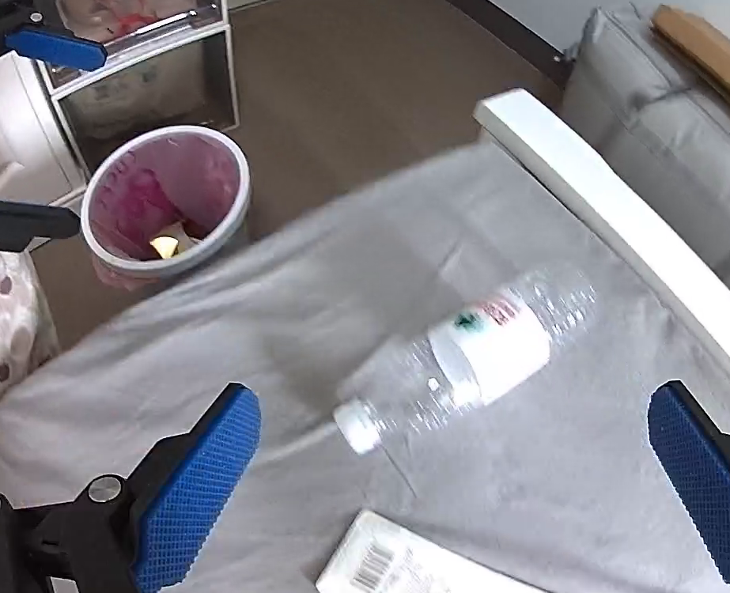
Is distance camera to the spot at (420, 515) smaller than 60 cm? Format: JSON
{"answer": true}
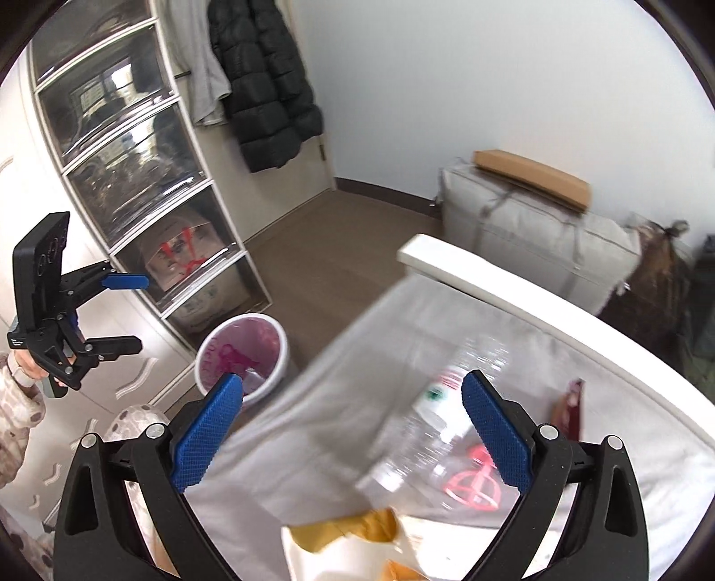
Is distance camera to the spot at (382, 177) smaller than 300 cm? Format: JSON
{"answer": true}
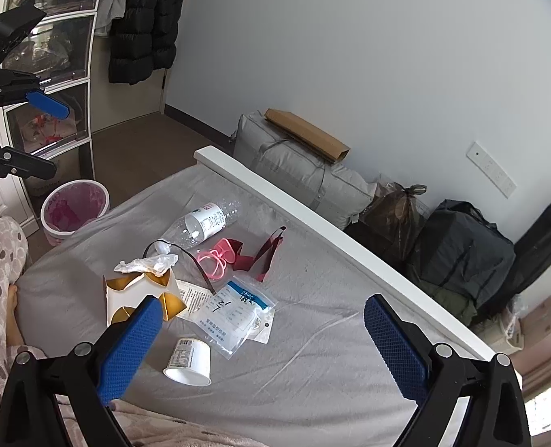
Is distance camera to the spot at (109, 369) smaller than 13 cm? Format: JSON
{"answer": true}
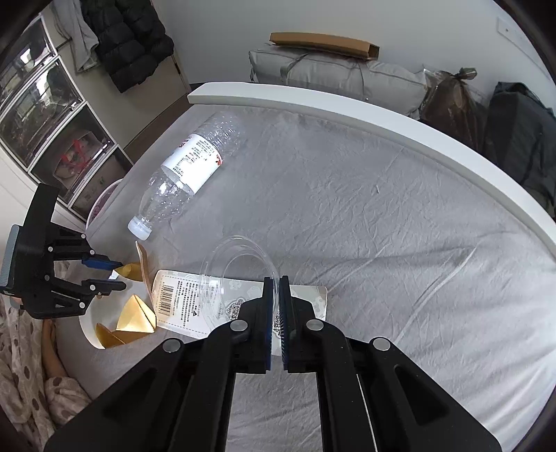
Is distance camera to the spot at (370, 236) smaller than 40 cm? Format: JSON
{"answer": true}
